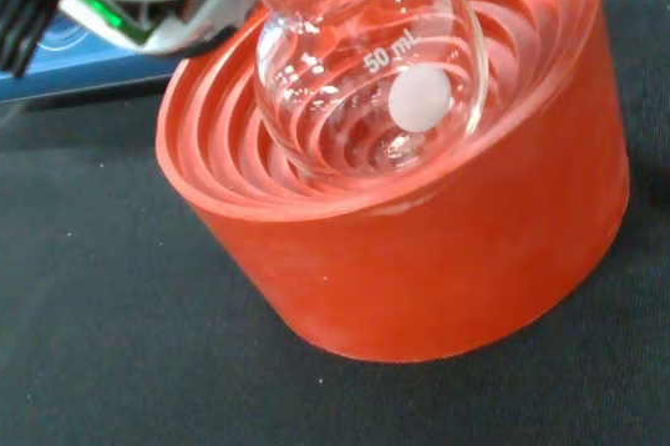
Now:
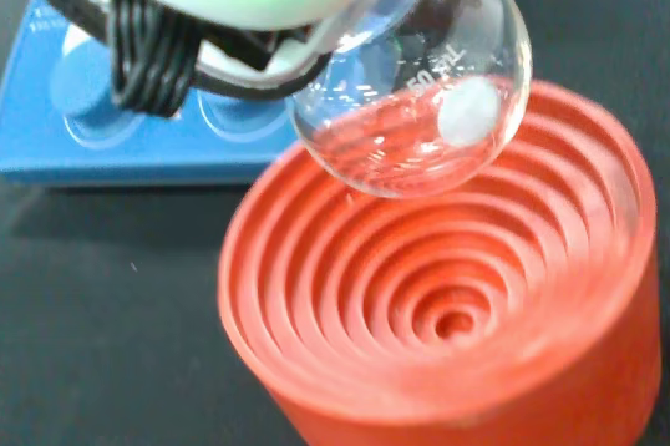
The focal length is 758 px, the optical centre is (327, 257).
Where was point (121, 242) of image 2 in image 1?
[90, 145]
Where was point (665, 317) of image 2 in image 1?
[633, 141]
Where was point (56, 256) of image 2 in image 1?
[28, 165]
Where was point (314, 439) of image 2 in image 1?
[258, 268]
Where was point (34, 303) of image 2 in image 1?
[6, 209]
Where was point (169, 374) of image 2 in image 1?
[135, 256]
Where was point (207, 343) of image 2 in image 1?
[172, 224]
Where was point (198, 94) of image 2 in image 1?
out of view
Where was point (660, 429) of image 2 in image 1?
[625, 245]
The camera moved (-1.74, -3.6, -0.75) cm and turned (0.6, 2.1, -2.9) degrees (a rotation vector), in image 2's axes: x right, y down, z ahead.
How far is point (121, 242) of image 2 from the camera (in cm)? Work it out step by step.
Match in image 1: (90, 145)
Lens distortion: small
Without the rotation = (90, 145) rotated by (-0.6, -2.1, 2.9) degrees = (65, 139)
Parallax in y = 139 - 242 = -103 px
Pixels from centre = 139 - 257 = -118 px
Depth = (focal length * move down - pixels from centre * move ahead) / parallax = (758 * (-3.6) - (-118) * (-0.75)) / (-103) = (-2728.8 - 88.5) / (-103) = -2817.3 / (-103) = 27.4 cm
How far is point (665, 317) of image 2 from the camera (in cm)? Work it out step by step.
Match in image 1: (633, 141)
Lens distortion: small
Without the rotation = (633, 141) rotated by (-0.6, -2.1, 2.9) degrees = (606, 165)
Parallax in y = 165 - 317 = -152 px
Pixels from centre = 165 - 257 = -92 px
Depth = (focal length * move down - pixels from centre * move ahead) / parallax = (758 * (-3.6) - (-92) * (-0.75)) / (-152) = (-2728.8 - 69) / (-152) = -2797.8 / (-152) = 18.4 cm
